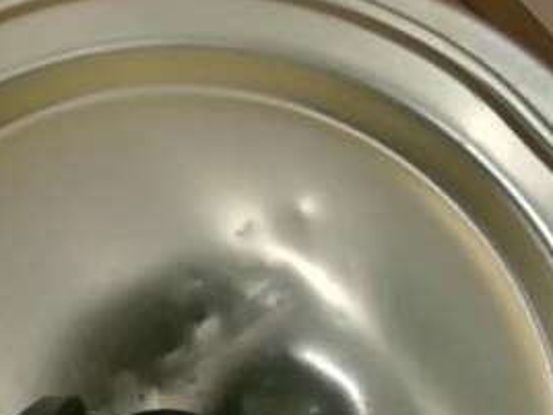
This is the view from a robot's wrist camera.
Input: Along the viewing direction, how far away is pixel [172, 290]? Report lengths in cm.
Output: Pixel [172, 290] sits about 13.6 centimeters away.
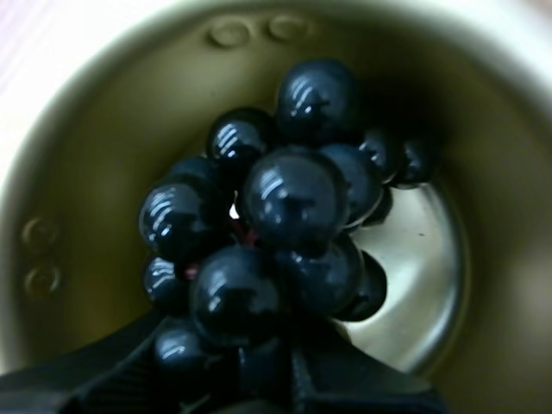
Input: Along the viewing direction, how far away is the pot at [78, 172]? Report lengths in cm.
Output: The pot at [78, 172] sits about 10.4 centimeters away.
